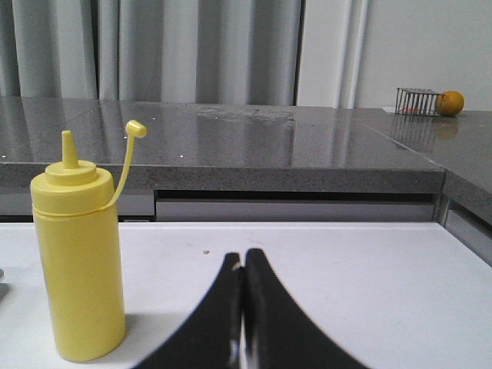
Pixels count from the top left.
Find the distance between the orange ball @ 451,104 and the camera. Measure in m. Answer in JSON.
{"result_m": 1.041}
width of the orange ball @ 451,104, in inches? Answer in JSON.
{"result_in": 2.8}
